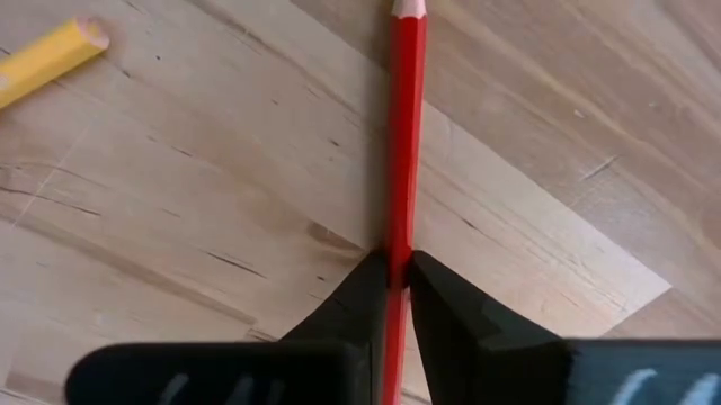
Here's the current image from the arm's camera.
- The surface at 701,353 or the surface at 205,174: which one is nearer the camera?
- The surface at 701,353
- The surface at 300,201 or the surface at 534,23: which one is nearer the camera?
- The surface at 534,23
- please estimate depth for the surface at 358,218
- Around 102 millimeters
- depth from camera for the red pencil located at 402,134
- Around 87 millimeters
- What's the distance between the surface at 300,201 and the red pencil located at 402,134?
- Around 34 millimeters
- What distance is there between the surface at 205,174 and the surface at 358,218?
- Around 42 millimeters
- Estimate the distance between the camera and the surface at 633,158.
- Around 94 millimeters
- The surface at 241,156 is how far from the camera?
- Around 93 millimeters
